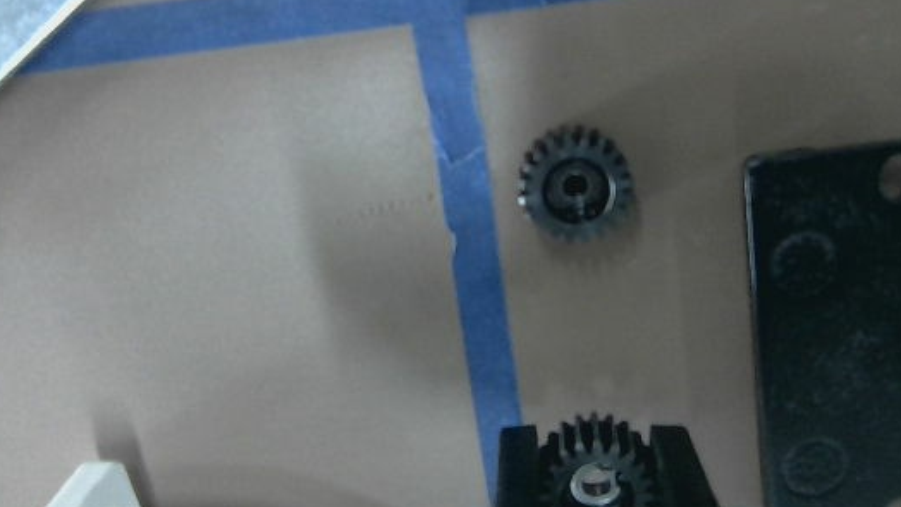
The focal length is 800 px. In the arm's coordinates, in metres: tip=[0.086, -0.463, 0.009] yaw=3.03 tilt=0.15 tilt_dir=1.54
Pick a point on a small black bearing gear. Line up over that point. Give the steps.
Small black bearing gear: pixel (590, 502)
Where the gripper would land: (592, 475)
Error right in the picture: about -0.001 m
Error up in the picture: about 0.004 m
Picture right, in the arm's axes = (cos(yaw), sin(yaw)) = (cos(3.03), sin(3.03)) = (-0.994, 0.111)
Picture up, in the arm's axes = (-sin(yaw), cos(yaw)) = (-0.111, -0.994)
Move = error right * picture right + error up * picture up = -0.001 * (-0.994, 0.111) + 0.004 * (-0.111, -0.994) = (0.001, -0.004) m
Target = tip + move = (0.086, -0.463) + (0.001, -0.004) = (0.087, -0.467) m
Length of the move = sqrt(0.001^2 + (-0.004)^2) = 0.004 m
Lined up before the move (within 0.02 m)? 0.004 < 0.02, so yes
